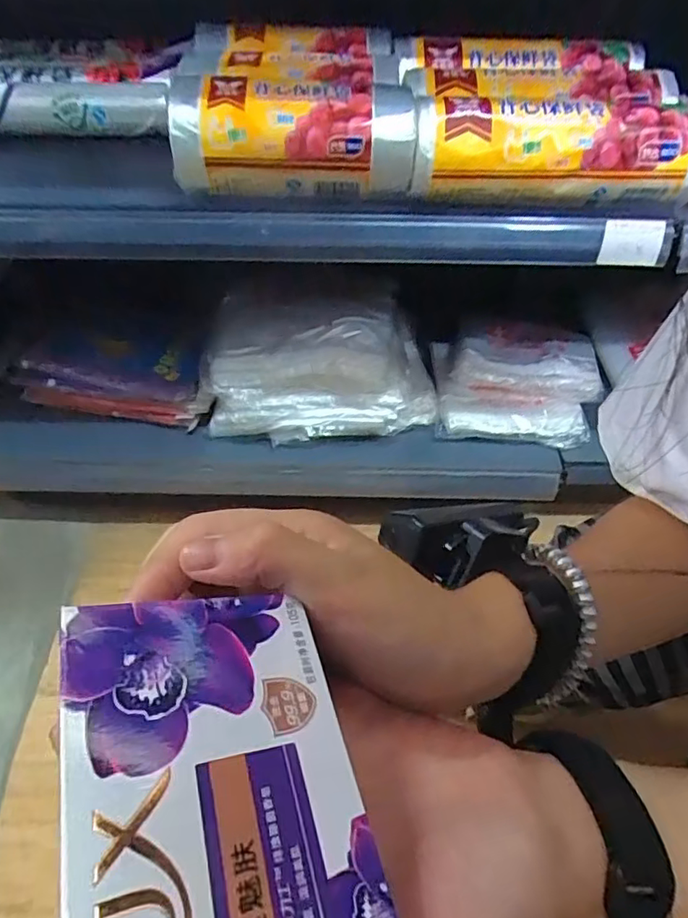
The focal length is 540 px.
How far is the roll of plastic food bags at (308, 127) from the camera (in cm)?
52.5
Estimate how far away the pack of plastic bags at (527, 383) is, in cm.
88.4
